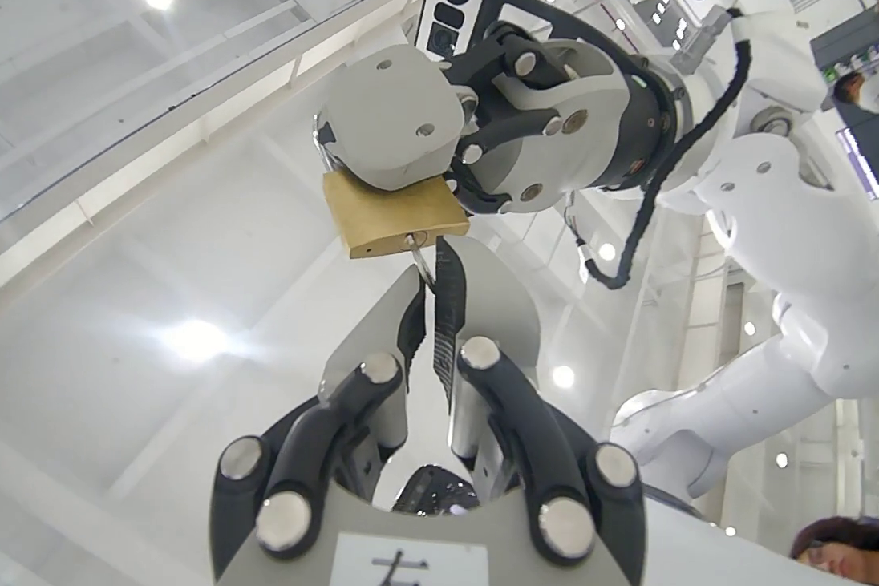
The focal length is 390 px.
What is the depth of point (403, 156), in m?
0.117
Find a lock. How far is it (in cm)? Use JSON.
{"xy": [395, 214], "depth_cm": 12.3}
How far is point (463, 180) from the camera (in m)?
0.147
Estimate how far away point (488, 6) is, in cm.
19.3
